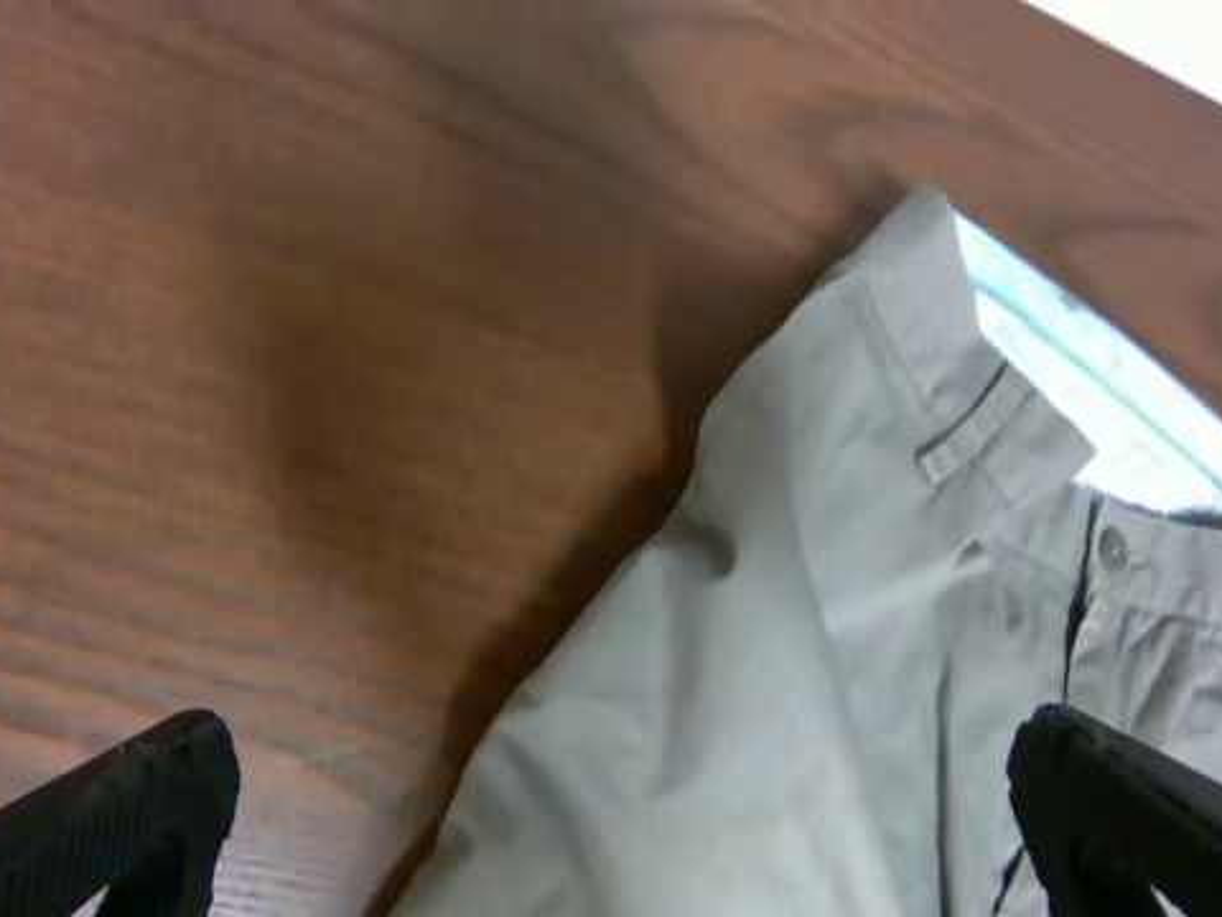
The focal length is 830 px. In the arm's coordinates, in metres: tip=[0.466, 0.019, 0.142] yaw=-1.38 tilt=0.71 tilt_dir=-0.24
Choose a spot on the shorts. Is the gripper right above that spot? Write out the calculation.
Shorts: pixel (902, 635)
Spot straight below the gripper: (444, 667)
Gap right in the picture ≈ 0.142 m
Gap up in the picture ≈ 0.008 m
Picture right, in the arm's axes = (cos(yaw), sin(yaw)) = (cos(-1.38), sin(-1.38)) = (0.190, -0.982)
Picture up, in the arm's axes = (-sin(yaw), cos(yaw)) = (0.982, 0.190)
Move = gap right * picture right + gap up * picture up = 0.142 * (0.190, -0.982) + 0.008 * (0.982, 0.190) = (0.035, -0.138) m
Target = tip + move = (0.466, 0.019) + (0.035, -0.138) = (0.501, -0.119) m
Distance to move = sqrt(0.035^2 + (-0.138)^2) = 0.142 m
Lined up (within 0.02 m)? 0.142 >= 0.02, so no
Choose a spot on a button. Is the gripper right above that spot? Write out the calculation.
Button: pixel (1113, 546)
Spot straight below the gripper: (444, 667)
Gap right in the picture ≈ 0.240 m
Gap up in the picture ≈ 0.040 m
Picture right, in the arm's axes = (cos(yaw), sin(yaw)) = (cos(-1.38), sin(-1.38)) = (0.190, -0.982)
Picture up, in the arm's axes = (-sin(yaw), cos(yaw)) = (0.982, 0.190)
Move = gap right * picture right + gap up * picture up = 0.240 * (0.190, -0.982) + 0.040 * (0.982, 0.190) = (0.085, -0.228) m
Target = tip + move = (0.466, 0.019) + (0.085, -0.228) = (0.551, -0.209) m
Distance to move = sqrt(0.085^2 + (-0.228)^2) = 0.243 m
Lined up (within 0.02 m)? 0.243 >= 0.02, so no
